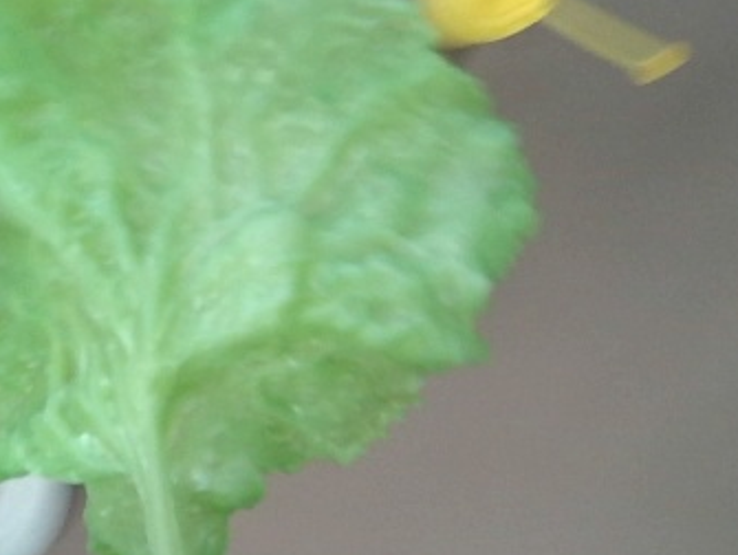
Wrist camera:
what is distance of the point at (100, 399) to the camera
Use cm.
14cm.
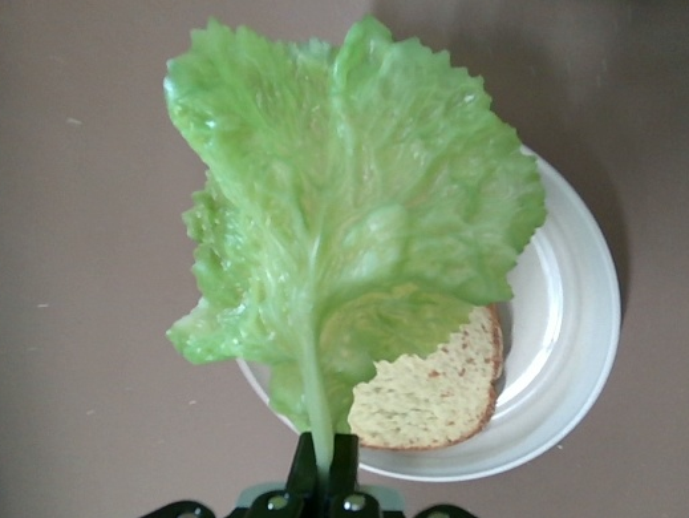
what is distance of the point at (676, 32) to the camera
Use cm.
20cm.
